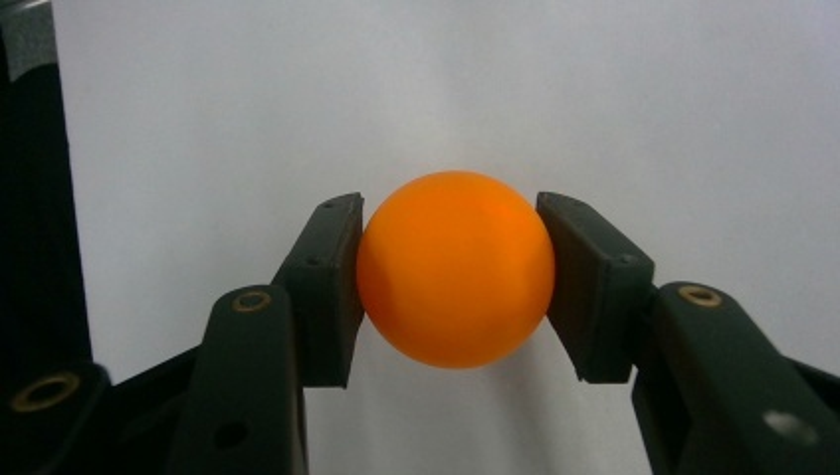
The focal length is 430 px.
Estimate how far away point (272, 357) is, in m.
0.061
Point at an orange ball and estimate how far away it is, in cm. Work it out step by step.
Position in the image: (456, 252)
Edge pixels: (357, 270), (553, 270)
Apparent size = 553 - 357 = 196 px
True size ≈ 4.2 cm
Depth = focal length × true size / apparent size = 430 × 4.2 / 196 = 9.2 cm
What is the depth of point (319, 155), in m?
0.149
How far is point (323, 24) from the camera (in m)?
0.158
